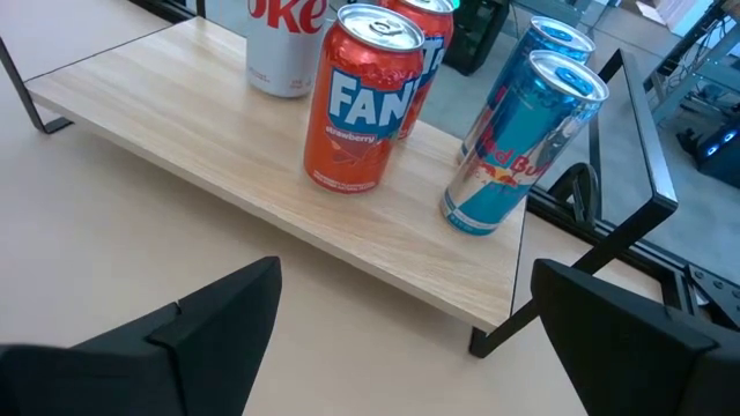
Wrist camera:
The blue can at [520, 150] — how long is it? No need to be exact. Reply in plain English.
Based on the photo, the length of the blue can at [520, 150] is estimated at 0.14 m.
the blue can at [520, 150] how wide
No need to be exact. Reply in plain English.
The physical width of the blue can at [520, 150] comes out to 0.05 m.
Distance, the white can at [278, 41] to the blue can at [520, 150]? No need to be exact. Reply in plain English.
Between the white can at [278, 41] and the blue can at [520, 150], the distance is 0.21 m.
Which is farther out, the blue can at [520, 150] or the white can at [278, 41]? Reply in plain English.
Of the blue can at [520, 150] and the white can at [278, 41], the one sitting further away is the white can.
